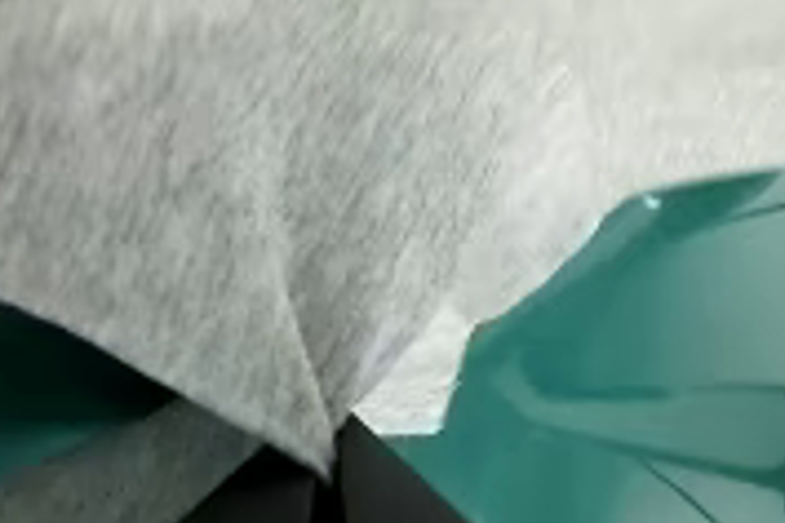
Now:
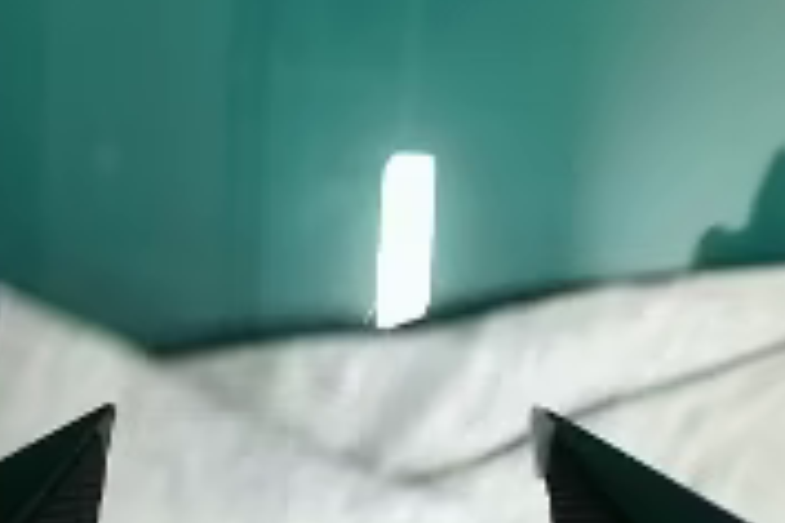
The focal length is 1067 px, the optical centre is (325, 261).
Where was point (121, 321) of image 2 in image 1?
out of view
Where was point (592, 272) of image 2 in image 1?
out of view
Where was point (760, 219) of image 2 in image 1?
out of view
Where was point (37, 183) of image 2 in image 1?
out of view
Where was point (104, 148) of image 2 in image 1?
out of view
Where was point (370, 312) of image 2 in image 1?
out of view
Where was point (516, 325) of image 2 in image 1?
out of view
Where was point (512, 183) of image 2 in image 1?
out of view
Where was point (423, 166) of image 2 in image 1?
out of view
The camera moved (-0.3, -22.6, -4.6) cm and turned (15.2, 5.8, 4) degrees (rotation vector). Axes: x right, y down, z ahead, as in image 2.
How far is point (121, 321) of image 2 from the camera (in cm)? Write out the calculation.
Same point in image 1: out of view, so can't triangulate
Depth by eye ≈ 24.6 cm
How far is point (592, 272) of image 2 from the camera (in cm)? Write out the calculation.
Same point in image 1: out of view, so can't triangulate
Depth by eye ≈ 34.6 cm
